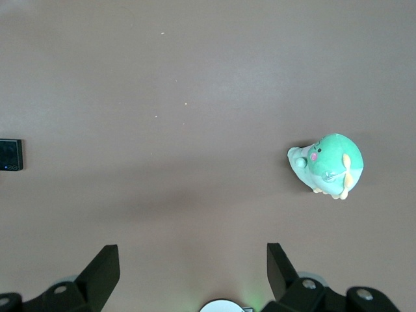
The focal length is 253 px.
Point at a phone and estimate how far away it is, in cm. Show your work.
Pixel: (11, 154)
Edge pixels: (11, 139), (11, 171)
Size in pixels = 171 - 139 = 32 px
Real size ~ 8.4 cm
Depth = focal length * real size / size in pixels = 253 * 8.4 / 32 = 66.4 cm
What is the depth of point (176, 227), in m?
0.69
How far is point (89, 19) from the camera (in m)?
0.61
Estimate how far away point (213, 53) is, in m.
0.62
